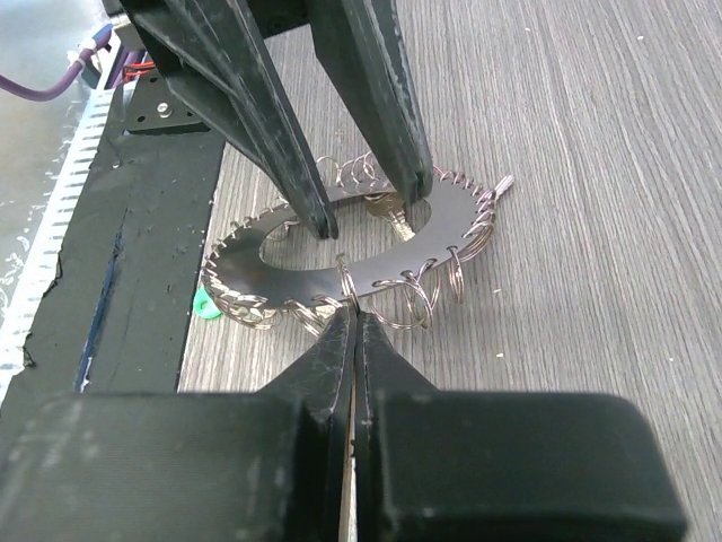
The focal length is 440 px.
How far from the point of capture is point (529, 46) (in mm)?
305

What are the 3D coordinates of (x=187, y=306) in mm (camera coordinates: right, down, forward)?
(-103, 21, 261)

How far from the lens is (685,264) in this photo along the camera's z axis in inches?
8.83

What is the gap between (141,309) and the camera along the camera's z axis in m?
0.264

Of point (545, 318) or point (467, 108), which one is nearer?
point (545, 318)

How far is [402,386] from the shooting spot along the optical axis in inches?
3.30

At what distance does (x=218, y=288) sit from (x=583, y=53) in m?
0.281

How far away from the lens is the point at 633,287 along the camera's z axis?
22.4 cm

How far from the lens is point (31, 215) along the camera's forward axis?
31.0 centimetres

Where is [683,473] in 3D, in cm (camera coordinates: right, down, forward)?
(13.7, 8.7, 18.7)

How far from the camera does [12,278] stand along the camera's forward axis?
0.946ft

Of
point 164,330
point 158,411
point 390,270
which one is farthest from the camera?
point 164,330

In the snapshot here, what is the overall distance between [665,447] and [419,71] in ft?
0.874

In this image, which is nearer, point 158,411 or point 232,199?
point 158,411

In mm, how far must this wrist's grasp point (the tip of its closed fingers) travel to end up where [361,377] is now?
60

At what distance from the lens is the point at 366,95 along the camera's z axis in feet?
0.369

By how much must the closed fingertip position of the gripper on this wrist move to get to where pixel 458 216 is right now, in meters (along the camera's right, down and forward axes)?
(0.050, -0.045, 0.070)

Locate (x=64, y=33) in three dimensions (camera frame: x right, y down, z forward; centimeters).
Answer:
(-27.6, -21.9, 40.5)

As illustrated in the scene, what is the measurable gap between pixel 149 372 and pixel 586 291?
0.788ft

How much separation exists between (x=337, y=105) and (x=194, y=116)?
0.339ft

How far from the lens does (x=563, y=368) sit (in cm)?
21.3

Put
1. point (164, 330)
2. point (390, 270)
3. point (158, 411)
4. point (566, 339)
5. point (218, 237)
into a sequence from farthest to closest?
1. point (218, 237)
2. point (164, 330)
3. point (566, 339)
4. point (390, 270)
5. point (158, 411)

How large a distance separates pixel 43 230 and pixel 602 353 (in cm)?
35.5

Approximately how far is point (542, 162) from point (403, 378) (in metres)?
0.220

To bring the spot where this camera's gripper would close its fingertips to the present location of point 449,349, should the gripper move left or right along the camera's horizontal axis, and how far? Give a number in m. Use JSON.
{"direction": "right", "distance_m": 0.047}

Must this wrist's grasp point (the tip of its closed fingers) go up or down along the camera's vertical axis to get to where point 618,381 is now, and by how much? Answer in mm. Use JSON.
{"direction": "down", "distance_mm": 34}

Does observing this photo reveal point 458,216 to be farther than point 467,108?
No
